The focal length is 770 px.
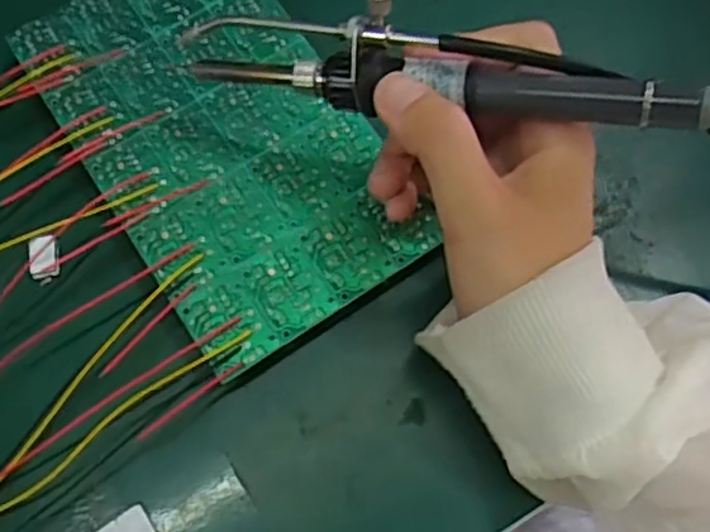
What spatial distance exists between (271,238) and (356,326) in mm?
46

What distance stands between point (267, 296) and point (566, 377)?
11.1cm

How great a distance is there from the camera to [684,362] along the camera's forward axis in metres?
0.239

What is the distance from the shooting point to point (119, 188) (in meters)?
0.297

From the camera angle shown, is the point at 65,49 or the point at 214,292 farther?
the point at 65,49

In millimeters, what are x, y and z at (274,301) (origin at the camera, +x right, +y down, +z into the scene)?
(-30, 13, 283)

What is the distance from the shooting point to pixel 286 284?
0.285 m

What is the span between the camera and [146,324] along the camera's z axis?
28.1 cm

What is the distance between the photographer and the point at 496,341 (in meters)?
0.231

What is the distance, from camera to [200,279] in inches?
11.23

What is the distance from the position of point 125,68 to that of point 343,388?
157 mm

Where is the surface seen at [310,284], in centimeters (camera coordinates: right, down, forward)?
(-1.6, 0.7, 28.5)

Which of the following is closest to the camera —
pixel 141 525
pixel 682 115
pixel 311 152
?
pixel 682 115

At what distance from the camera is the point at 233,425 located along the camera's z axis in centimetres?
28.1

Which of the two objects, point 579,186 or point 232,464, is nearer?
point 579,186

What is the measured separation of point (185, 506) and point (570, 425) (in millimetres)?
137

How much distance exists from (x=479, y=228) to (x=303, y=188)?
92mm

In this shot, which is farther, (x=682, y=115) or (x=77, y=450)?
(x=77, y=450)

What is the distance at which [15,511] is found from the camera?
0.270 metres

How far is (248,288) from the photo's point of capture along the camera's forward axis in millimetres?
285

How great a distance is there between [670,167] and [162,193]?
202 mm

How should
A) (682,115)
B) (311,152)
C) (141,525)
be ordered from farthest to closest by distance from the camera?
(311,152) > (141,525) > (682,115)

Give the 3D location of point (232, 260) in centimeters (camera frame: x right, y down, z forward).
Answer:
(-4.6, -0.2, 28.8)
